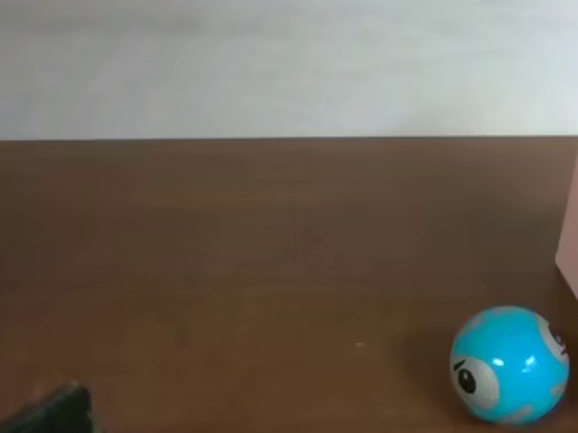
Input: To push the blue ball off the farther of the photo's left and right edges, which side of it do I poke, left or right?
Output: Right.
Input: Which image half, left or right, should the arm drop a lid in so it shares a side with the blue ball?
Output: Right.
